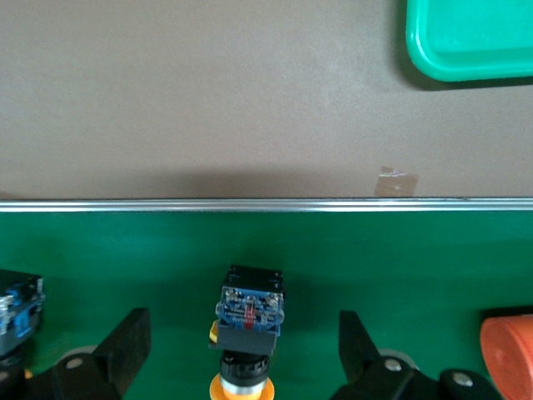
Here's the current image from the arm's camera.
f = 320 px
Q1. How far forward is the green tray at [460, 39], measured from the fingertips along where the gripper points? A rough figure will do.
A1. To be level with the green tray at [460, 39], the gripper must still advance 8 cm.

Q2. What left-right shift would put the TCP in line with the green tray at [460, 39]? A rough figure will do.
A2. The TCP must translate sideways to align with the green tray at [460, 39], by 15 cm right.

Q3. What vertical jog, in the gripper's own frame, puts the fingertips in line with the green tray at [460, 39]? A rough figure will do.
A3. In the gripper frame, the vertical correction needed to align with the green tray at [460, 39] is 16 cm up.

